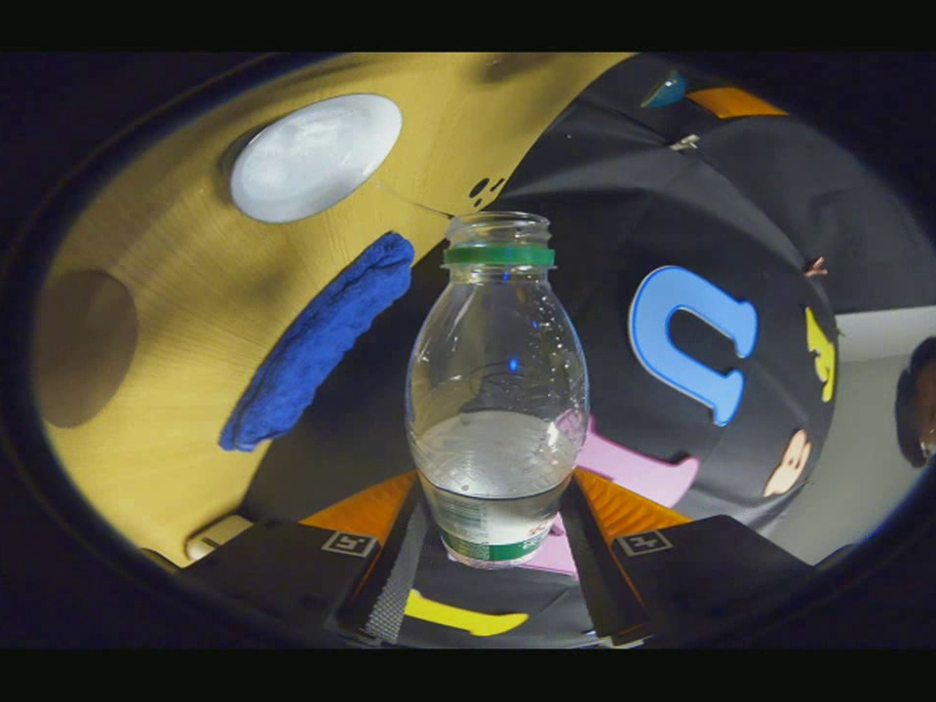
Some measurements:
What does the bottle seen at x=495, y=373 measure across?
Maybe 5.7 cm.
